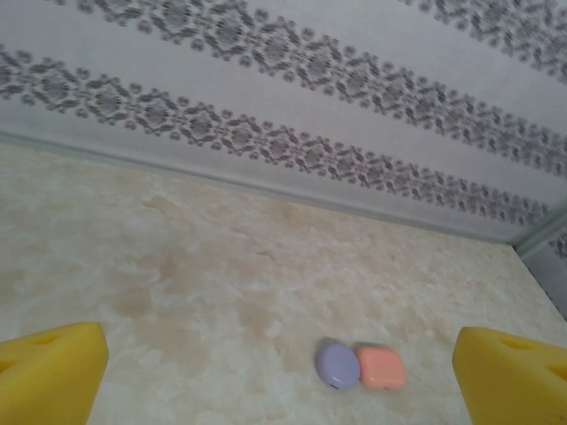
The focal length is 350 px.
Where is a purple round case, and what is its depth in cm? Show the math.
Location: (337, 365)
Edge pixels: (338, 343), (338, 389)
Size in the image = 389 - 343 = 46 px
Actual size ≈ 4.7 cm
Depth = focal length * actual size / size in the image = 350 * 4.7 / 46 = 35.8 cm
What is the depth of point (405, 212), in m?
0.679
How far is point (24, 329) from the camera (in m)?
0.300
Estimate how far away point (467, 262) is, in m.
0.647
